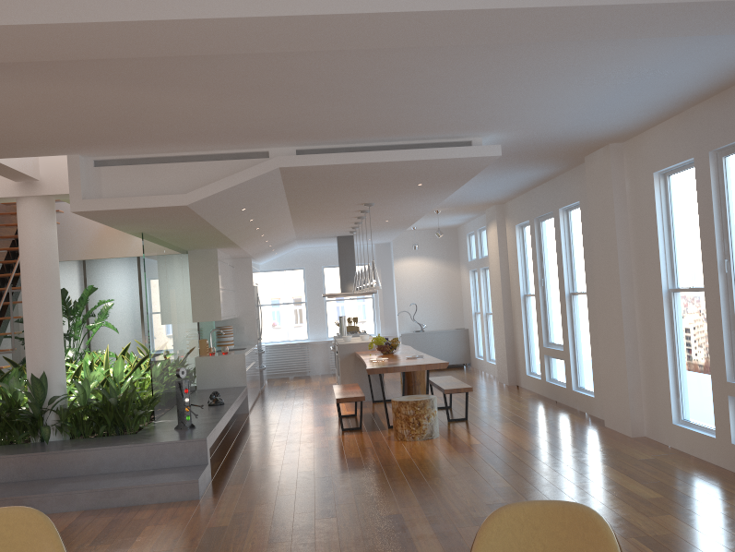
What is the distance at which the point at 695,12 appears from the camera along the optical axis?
12.0 ft

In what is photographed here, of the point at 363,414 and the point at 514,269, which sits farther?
the point at 514,269

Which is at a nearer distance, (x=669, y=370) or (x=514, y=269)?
(x=669, y=370)

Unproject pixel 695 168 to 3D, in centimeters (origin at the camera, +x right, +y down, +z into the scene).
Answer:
(248, -81, 610)

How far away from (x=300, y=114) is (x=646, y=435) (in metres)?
4.33

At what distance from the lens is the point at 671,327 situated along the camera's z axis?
6.82 m

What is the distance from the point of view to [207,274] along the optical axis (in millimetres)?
11235

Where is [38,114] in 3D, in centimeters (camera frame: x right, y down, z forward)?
(-202, -99, 510)

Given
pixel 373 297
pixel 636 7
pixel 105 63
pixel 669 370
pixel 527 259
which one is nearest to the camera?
pixel 636 7

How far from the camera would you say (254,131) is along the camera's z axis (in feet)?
19.6

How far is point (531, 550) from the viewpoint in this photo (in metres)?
2.58

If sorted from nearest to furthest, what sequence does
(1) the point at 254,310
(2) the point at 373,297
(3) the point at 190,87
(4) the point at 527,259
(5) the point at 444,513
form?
(3) the point at 190,87, (5) the point at 444,513, (4) the point at 527,259, (1) the point at 254,310, (2) the point at 373,297

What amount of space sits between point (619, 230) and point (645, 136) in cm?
92

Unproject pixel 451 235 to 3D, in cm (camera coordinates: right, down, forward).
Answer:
(166, -79, 1608)

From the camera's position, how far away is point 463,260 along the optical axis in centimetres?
1569

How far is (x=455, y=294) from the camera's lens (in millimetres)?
16044

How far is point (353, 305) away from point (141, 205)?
10.3m

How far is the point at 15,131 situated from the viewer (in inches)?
217

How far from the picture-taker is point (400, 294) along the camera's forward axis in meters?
16.0

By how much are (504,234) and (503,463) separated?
5958 mm

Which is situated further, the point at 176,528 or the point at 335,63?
the point at 176,528

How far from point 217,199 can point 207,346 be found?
5.39 m

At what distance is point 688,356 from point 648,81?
8.17 feet
